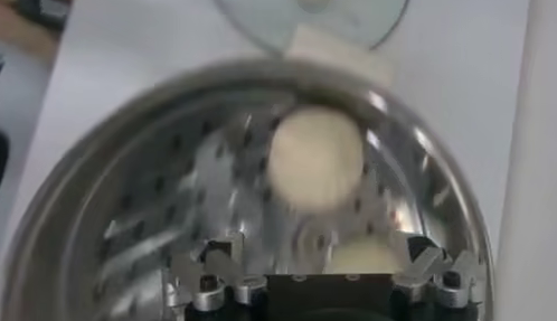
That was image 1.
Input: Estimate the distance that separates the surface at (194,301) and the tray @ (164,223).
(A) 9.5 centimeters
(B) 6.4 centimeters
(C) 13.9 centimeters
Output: (C) 13.9 centimeters
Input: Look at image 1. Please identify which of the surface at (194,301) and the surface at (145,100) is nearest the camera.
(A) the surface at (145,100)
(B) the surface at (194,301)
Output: (B) the surface at (194,301)
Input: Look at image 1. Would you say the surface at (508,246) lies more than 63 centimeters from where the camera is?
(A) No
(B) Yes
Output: (A) No
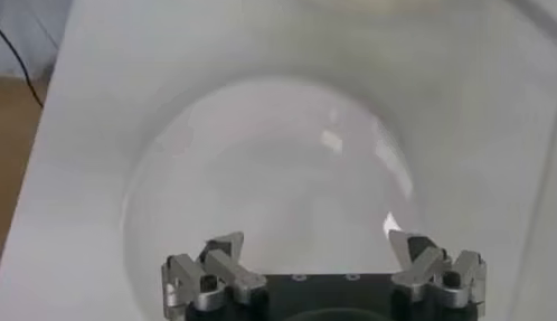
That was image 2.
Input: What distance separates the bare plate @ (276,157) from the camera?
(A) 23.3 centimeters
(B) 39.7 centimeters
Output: (B) 39.7 centimeters
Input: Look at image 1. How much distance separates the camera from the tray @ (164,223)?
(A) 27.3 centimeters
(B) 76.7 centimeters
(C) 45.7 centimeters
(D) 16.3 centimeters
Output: (A) 27.3 centimeters
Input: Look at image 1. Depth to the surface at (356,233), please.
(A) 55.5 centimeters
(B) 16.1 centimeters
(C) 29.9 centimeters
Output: (C) 29.9 centimeters
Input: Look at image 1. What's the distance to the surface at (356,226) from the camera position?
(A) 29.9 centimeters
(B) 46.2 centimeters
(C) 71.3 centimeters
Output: (A) 29.9 centimeters
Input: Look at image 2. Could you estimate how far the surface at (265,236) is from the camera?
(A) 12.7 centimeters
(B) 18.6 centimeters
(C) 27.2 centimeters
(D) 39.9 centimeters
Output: (D) 39.9 centimeters
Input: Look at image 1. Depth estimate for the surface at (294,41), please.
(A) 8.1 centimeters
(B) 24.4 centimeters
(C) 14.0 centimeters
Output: (B) 24.4 centimeters
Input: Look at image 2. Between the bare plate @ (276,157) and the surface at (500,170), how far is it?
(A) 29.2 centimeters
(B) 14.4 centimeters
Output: (A) 29.2 centimeters
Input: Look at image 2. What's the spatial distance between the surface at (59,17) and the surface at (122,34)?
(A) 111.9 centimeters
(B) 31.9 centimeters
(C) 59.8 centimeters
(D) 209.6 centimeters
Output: (C) 59.8 centimeters
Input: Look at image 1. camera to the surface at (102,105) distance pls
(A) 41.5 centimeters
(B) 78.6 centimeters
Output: (A) 41.5 centimeters
